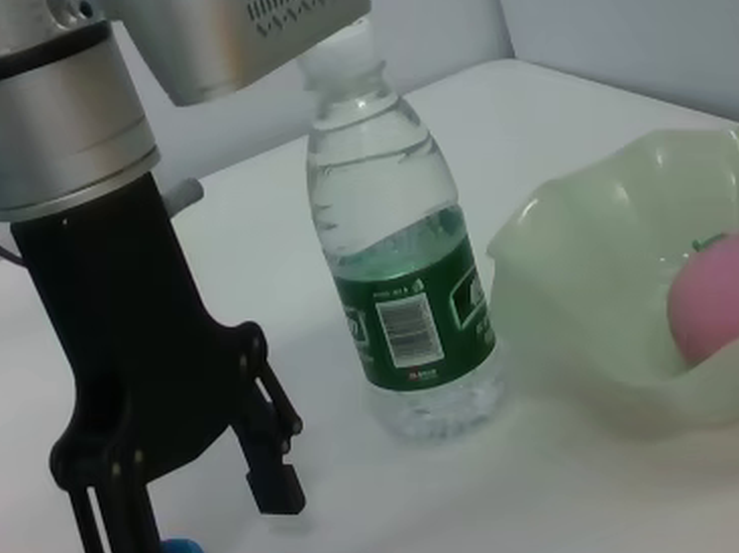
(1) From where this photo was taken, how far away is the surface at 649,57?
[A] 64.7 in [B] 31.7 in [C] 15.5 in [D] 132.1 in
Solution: [B]
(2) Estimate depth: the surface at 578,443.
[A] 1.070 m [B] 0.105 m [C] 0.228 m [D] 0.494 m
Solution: [D]
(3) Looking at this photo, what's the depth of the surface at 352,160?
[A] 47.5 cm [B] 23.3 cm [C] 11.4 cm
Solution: [A]
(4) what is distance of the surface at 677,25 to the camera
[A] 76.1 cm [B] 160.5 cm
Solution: [A]
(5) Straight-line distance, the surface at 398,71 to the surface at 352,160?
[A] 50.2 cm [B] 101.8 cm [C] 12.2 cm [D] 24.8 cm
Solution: [A]
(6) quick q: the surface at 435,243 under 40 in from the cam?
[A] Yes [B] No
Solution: [A]
